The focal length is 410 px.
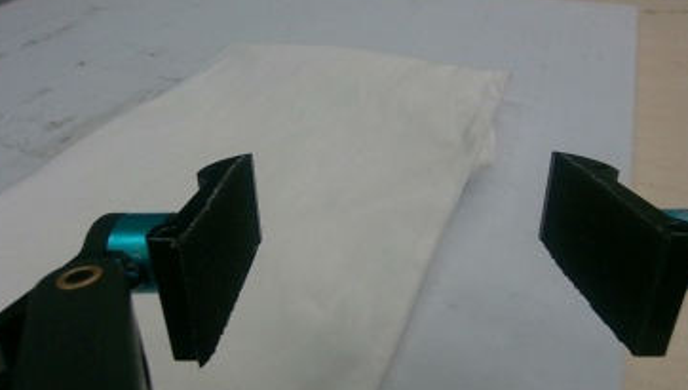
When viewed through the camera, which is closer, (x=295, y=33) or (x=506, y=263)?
(x=506, y=263)

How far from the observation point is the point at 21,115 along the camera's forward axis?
14.15 inches

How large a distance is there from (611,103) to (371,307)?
0.22 metres

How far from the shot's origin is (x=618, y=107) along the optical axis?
269 mm

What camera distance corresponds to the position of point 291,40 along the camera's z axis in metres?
0.40

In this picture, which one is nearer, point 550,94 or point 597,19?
point 550,94

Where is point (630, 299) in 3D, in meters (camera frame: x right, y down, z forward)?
(0.053, 0.019, 0.074)

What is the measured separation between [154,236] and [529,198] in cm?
20.0

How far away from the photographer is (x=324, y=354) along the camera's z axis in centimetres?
17.3

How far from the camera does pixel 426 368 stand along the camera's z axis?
16.6 cm

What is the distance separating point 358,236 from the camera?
213 millimetres

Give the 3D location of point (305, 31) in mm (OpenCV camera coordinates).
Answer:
(-39, -163, 409)

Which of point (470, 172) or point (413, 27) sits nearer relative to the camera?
point (470, 172)

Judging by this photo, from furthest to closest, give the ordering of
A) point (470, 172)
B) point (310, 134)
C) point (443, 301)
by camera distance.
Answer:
point (310, 134) > point (470, 172) > point (443, 301)

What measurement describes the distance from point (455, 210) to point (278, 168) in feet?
0.36

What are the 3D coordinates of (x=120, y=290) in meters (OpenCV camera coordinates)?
(-0.033, 0.014, 0.063)

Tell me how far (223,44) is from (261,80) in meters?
0.10

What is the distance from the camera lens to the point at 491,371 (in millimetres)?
162

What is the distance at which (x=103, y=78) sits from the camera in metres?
0.39

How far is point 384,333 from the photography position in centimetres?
17.7

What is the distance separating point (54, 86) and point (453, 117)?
0.37 meters

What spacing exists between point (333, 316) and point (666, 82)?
1.043ft

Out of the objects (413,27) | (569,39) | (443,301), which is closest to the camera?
(443,301)
